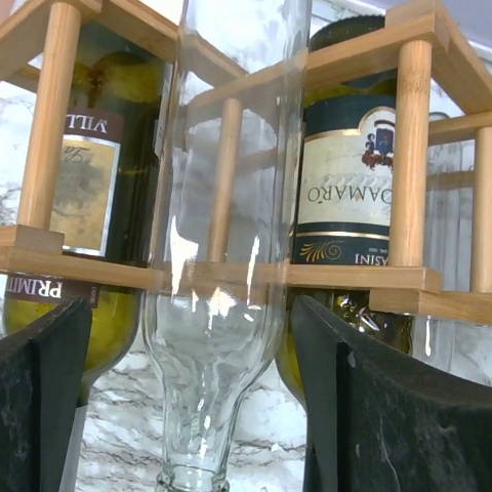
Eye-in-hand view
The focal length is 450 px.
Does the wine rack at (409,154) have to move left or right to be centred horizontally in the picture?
Left
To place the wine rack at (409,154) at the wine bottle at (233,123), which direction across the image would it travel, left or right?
Left
